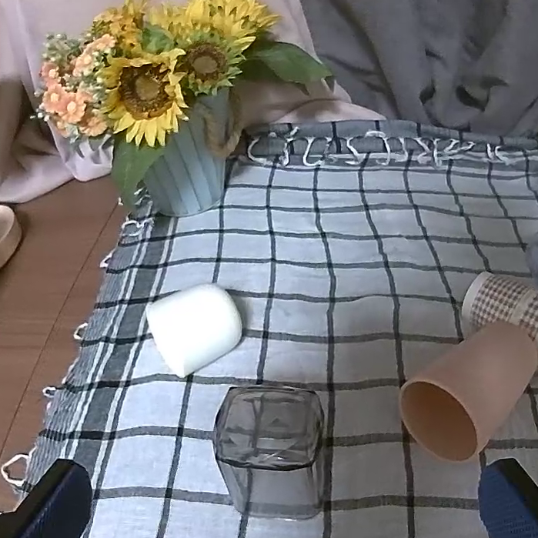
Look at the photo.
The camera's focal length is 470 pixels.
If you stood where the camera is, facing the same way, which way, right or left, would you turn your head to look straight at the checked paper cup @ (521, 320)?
right
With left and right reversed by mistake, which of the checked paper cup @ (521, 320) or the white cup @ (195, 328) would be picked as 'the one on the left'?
the checked paper cup
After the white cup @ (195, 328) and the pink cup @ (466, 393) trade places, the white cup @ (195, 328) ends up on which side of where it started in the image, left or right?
right
